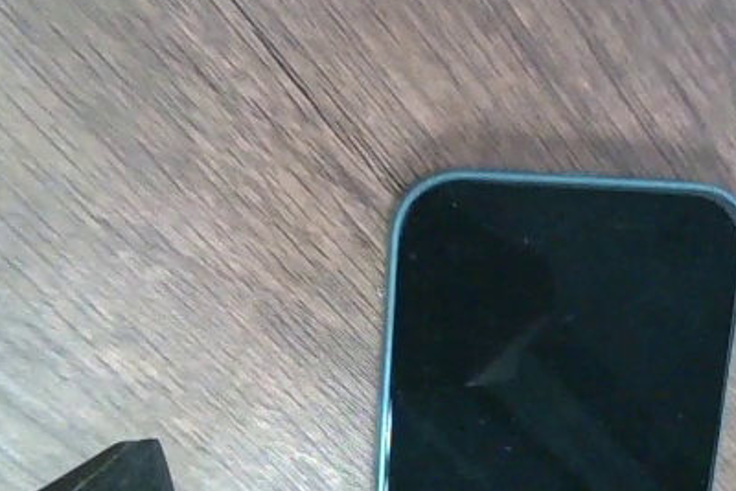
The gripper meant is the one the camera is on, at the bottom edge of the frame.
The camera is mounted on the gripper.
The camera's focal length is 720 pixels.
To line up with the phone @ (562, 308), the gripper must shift right.
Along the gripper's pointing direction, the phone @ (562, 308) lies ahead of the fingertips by 4.7cm.
